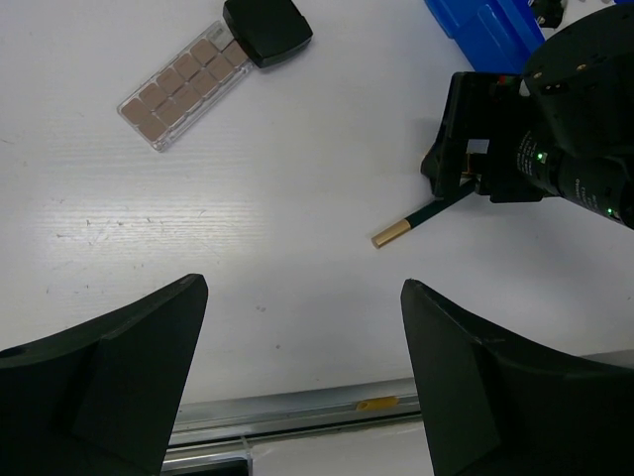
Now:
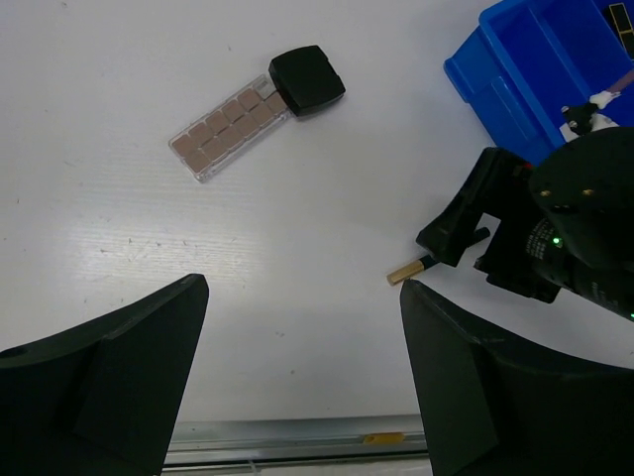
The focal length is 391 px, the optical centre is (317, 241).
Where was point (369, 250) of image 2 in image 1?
[351, 211]
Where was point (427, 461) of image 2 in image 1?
[422, 424]
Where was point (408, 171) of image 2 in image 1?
[389, 120]
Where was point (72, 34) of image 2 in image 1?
out of view
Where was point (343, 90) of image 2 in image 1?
[310, 34]
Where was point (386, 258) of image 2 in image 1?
[370, 218]
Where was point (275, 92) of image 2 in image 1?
[233, 41]
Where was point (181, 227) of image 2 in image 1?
[143, 203]
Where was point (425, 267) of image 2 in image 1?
[412, 225]
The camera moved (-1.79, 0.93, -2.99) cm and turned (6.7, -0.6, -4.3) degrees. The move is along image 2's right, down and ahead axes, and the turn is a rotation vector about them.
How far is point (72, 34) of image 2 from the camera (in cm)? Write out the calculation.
Match in image 1: out of view, so can't triangulate
Depth by eye ≈ 39.1 cm
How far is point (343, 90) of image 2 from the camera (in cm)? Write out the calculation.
Match in image 1: (310, 34)
Lens distortion: small
With the camera's turn undone = (310, 34) rotated by (-6.7, 0.6, 4.3) degrees = (327, 90)
Disparity in x = 327 - 343 = -16 px
Pixels from centre = 327 - 317 = 10 px
Depth = (focal length * move right - pixels from centre * move ahead) / disparity = (391 * (-1.79) - 10 * (-2.99)) / (-16) = (-699.89 - (-29.9)) / (-16) = -669.99 / (-16) = 41.9 cm
